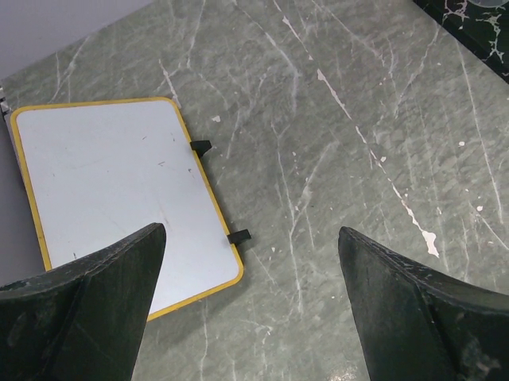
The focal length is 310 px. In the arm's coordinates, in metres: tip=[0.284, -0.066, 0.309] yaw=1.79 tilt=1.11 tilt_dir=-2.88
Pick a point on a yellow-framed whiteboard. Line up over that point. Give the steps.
Yellow-framed whiteboard: at (119, 190)
Going straight down, the gripper lands at: (279, 256)
Offset right in the image ≈ -0.195 m
Offset up in the image ≈ 0.077 m
Image right, in the arm's axes = (cos(yaw), sin(yaw)) = (cos(1.79), sin(1.79)) = (-0.217, 0.976)
Image up, in the arm's axes = (-sin(yaw), cos(yaw)) = (-0.976, -0.217)
Move = offset right × image right + offset up × image up = -0.195 × (-0.217, 0.976) + 0.077 × (-0.976, -0.217) = (-0.033, -0.207) m
New position = tip + move = (0.284, -0.066) + (-0.033, -0.207) = (0.251, -0.273) m
Length of the move = √((-0.033)² + (-0.207)²) = 0.210 m
Lined up before the move (within 0.02 m)? 0.210 ≥ 0.02, so no
